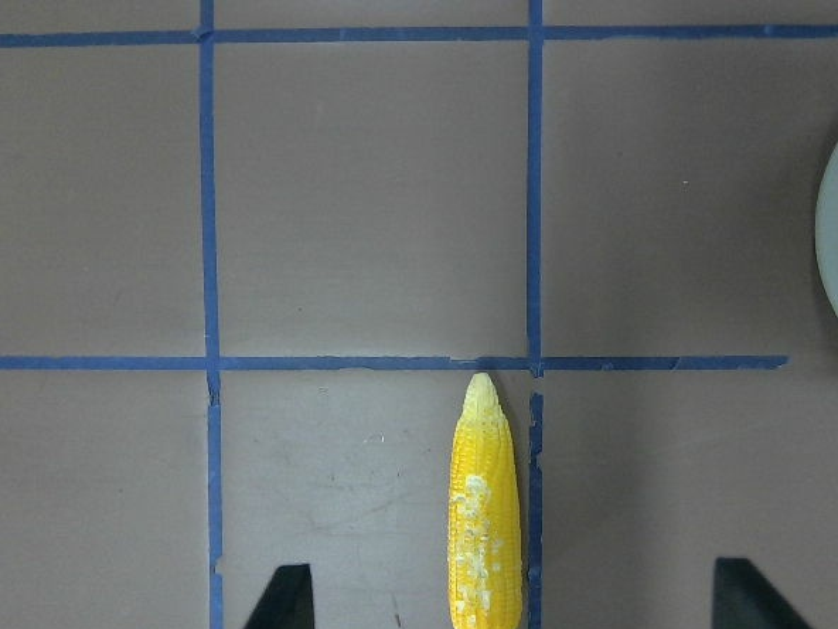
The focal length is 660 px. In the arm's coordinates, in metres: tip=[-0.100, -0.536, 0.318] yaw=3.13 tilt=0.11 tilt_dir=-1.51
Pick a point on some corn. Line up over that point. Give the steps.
Corn: pixel (483, 530)
Spot straight below the gripper: (482, 423)
Error right in the image: about -0.001 m
Error up in the image: about -0.071 m
Image right, in the arm's axes = (cos(yaw), sin(yaw)) = (cos(3.13), sin(3.13)) = (-1.000, 0.012)
Image up, in the arm's axes = (-sin(yaw), cos(yaw)) = (-0.012, -1.000)
Move = error right * image right + error up * image up = -0.001 * (-1.000, 0.012) + (-0.071) * (-0.012, -1.000) = (0.002, 0.071) m
New position = tip + move = (-0.100, -0.536) + (0.002, 0.071) = (-0.098, -0.465) m
Distance to move = sqrt(0.002^2 + 0.071^2) = 0.071 m
Lined up to begin with (within 0.02 m)? 0.071 >= 0.02, so no
